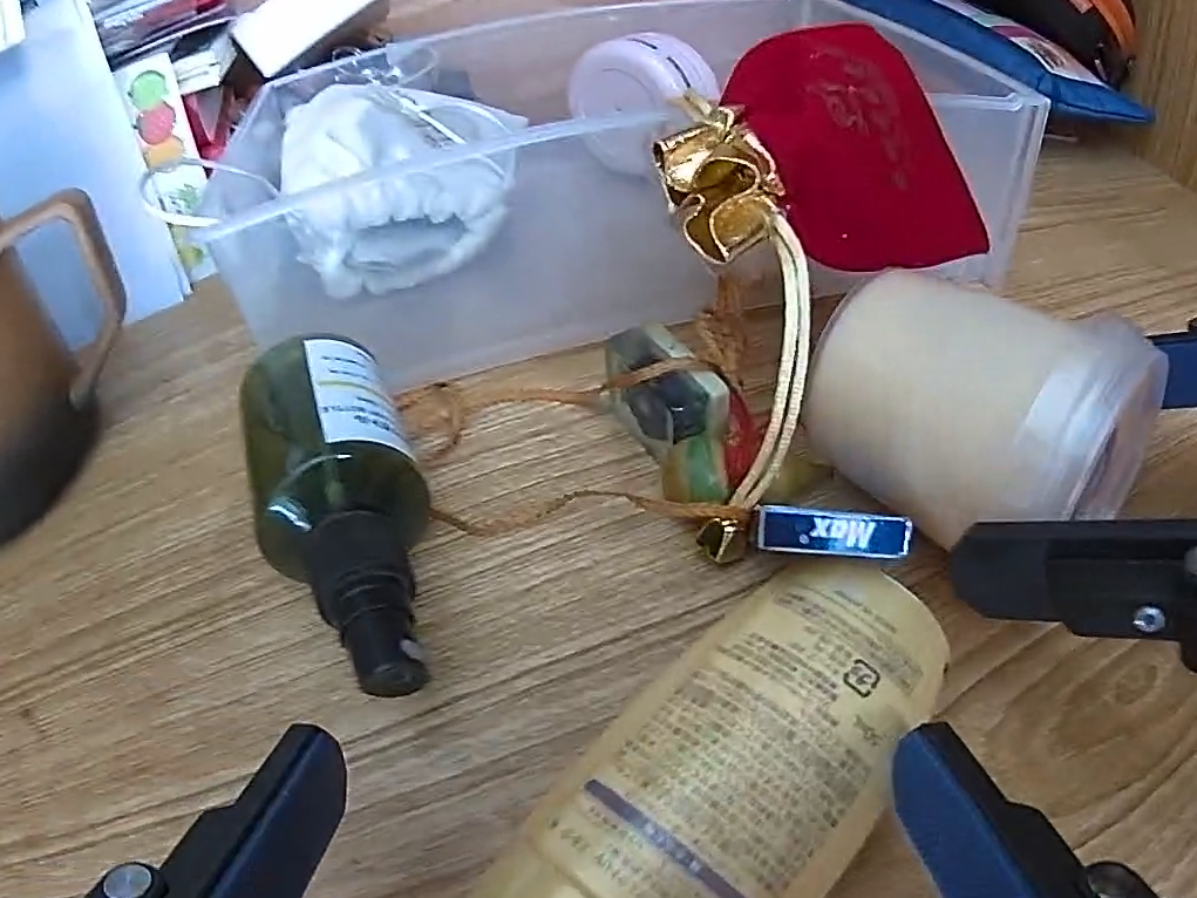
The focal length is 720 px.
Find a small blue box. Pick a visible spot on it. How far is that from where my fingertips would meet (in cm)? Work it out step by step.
Where the fingertips would meet: pixel (621, 723), depth ≈ 13.1 cm
Small blue box: pixel (840, 533), depth ≈ 12.9 cm
Ahead = object depth - fingertip depth = 12.9 - 13.1 = -0.2 cm
Right of the fingertips ≈ 4.0 cm
Down from the fingertips ≈ -3.5 cm
Distance = √(ahead² + right² + down²) = √((-0.2)² + 4.0² + (-3.5)²) = 5.3 cm
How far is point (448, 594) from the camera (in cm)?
16.5
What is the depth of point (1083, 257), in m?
0.25
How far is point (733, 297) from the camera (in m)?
0.17
